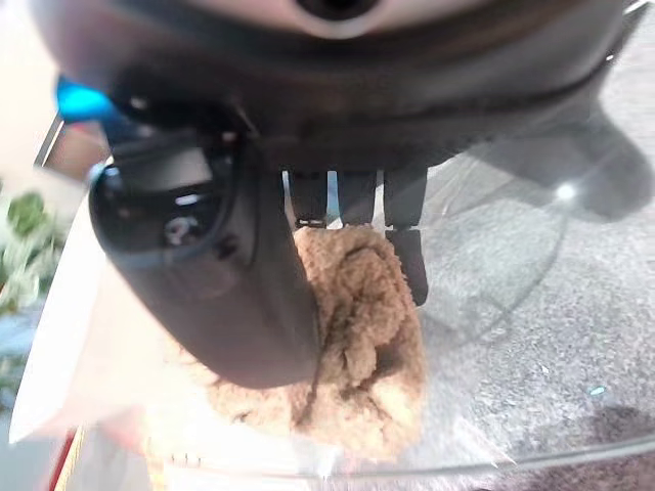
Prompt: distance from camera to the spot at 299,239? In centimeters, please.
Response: 11.2 cm

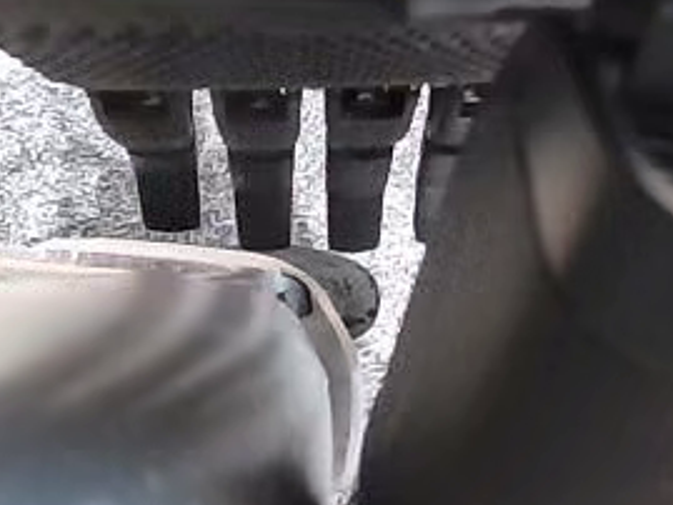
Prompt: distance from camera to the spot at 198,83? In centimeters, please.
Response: 8.6 cm

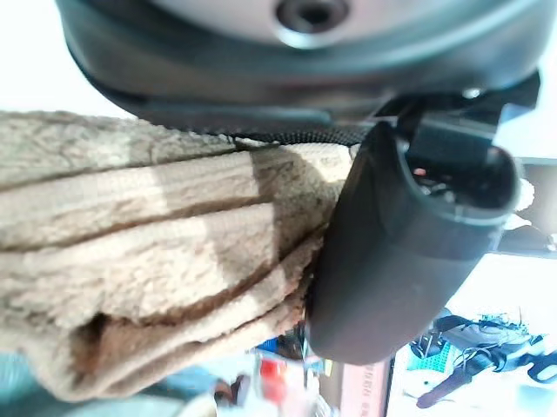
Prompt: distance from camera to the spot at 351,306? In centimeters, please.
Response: 6.8 cm

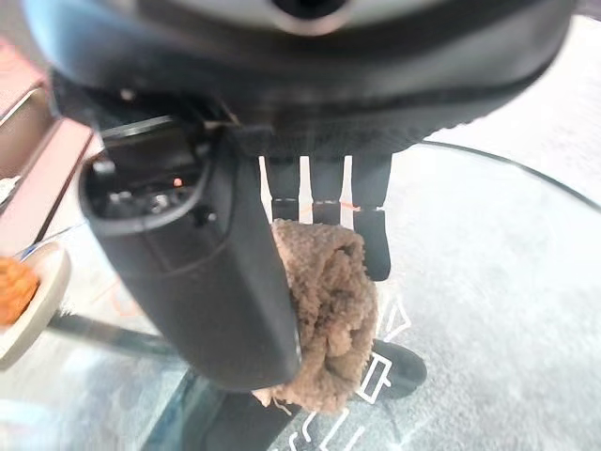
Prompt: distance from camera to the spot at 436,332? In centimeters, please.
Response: 43.4 cm

